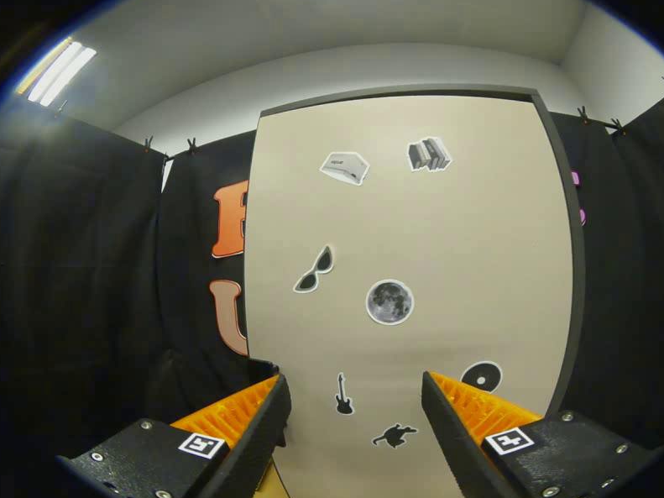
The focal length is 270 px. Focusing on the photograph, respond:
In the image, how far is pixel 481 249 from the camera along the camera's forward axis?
24.2 centimetres

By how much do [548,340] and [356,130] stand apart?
1.133 feet

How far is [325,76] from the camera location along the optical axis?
1.49 meters

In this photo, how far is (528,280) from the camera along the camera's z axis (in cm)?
22.4

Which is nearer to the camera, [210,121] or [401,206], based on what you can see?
[401,206]

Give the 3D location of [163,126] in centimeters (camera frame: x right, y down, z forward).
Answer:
(-145.8, -120.8, 179.0)

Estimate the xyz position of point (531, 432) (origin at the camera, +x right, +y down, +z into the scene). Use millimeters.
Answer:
(69, 74, 55)

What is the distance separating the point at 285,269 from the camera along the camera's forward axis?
294mm

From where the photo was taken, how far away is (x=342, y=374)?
262mm

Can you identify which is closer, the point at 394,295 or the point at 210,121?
the point at 394,295

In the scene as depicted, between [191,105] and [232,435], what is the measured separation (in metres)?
2.47

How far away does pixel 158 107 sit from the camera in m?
1.88

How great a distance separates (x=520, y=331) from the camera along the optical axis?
21.9 cm

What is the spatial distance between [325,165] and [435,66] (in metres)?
1.79

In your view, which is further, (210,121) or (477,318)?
(210,121)

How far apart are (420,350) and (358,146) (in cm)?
25.9

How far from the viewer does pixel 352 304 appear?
26.9 centimetres

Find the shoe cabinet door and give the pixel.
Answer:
(413, 287)
